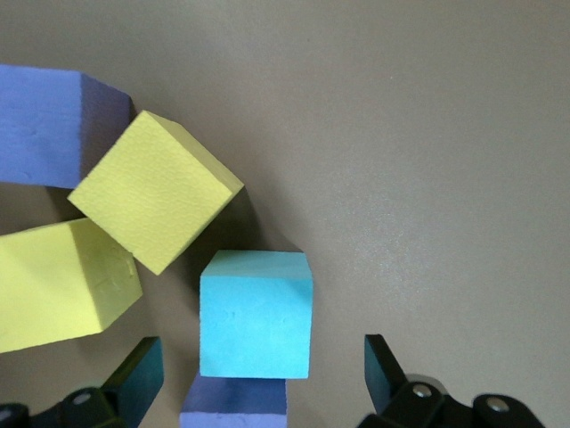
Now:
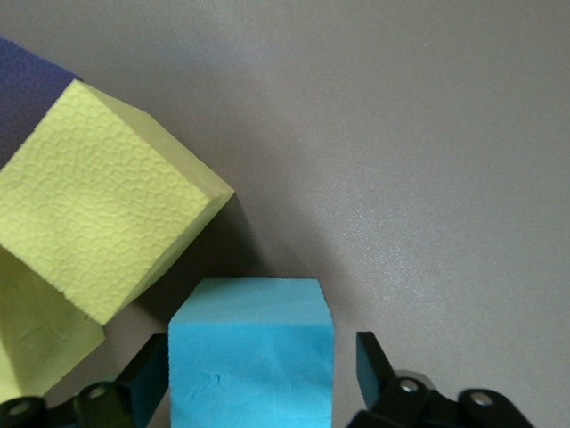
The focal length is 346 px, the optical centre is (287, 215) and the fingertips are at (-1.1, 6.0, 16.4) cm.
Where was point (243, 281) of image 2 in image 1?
[249, 252]
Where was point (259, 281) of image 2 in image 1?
[261, 252]
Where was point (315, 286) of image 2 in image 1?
[303, 257]
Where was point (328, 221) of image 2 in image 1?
[314, 209]
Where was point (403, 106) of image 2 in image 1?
[373, 124]
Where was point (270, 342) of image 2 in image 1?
[270, 290]
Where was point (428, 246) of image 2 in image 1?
[389, 230]
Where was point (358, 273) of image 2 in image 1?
[335, 249]
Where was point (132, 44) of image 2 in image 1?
[168, 71]
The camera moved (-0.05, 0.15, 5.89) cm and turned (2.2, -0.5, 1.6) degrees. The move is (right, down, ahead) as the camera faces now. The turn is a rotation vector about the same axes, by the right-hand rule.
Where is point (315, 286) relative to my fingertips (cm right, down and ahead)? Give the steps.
In image 1: (303, 257)
Lens distortion: small
Without the rotation = (303, 257) rotated by (-2.2, 0.5, -1.6) degrees = (307, 270)
Disparity in y = 270 - 286 = -16 px
Pixels from centre = 270 - 215 = 55 px
Depth = (focal length * move down - pixels from centre * move ahead) / disparity = (346 * 0.15 - 55 * 5.89) / (-16) = (51.9 - 323.95) / (-16) = -272.05 / (-16) = 17.0 cm
Right of the camera = (x - centre x) * depth / focal length = (315 - 287) * 17.0 / 346 = 1.4 cm
Down from the camera = (y - centre y) * depth / focal length = (286 - 215) * 17.0 / 346 = 3.5 cm
From the fingertips = (right, down, depth) - fingertips = (1.4, 3.5, 17.0) - (-1.1, 6.0, 16.4) = (2.5, -2.5, 0.6) cm
Between the fingers? no
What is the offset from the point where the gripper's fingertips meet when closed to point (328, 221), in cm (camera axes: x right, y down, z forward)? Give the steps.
In image 1: (314, 209)
Lens distortion: small
Without the rotation = (314, 209) rotated by (-2.2, 0.5, -1.6) degrees = (317, 221)
Disparity in x = 317 - 328 = -11 px
Pixels from centre = 317 - 287 = 30 px
Depth = (focal length * move right - pixels from centre * move ahead) / disparity = (346 * (-0.05) - 30 * 5.89) / (-11) = (-17.3 - 176.7) / (-11) = -194 / (-11) = 17.6 cm
Right of the camera = (x - centre x) * depth / focal length = (328 - 287) * 17.6 / 346 = 2.1 cm
Down from the camera = (y - centre y) * depth / focal length = (221 - 215) * 17.6 / 346 = 0.3 cm
From the fingertips = (right, down, depth) - fingertips = (2.1, 0.3, 17.6) - (-1.1, 6.0, 16.4) = (3.2, -5.7, 1.2) cm
Between the fingers? no
